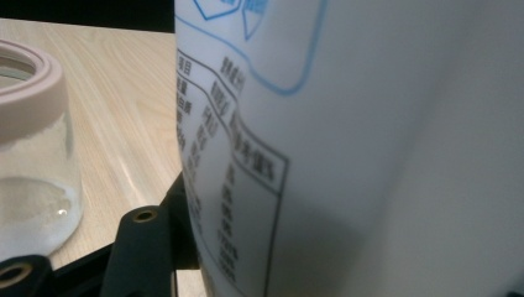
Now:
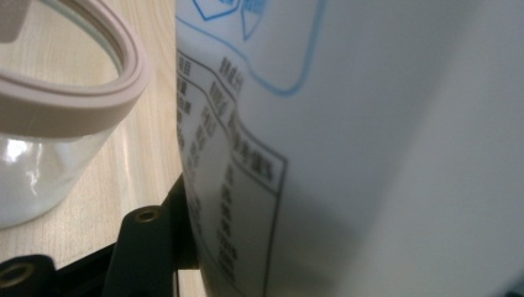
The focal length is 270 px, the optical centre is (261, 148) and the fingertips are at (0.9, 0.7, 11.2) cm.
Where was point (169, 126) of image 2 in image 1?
[164, 139]
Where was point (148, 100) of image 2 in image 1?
[135, 126]
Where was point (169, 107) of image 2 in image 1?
[159, 124]
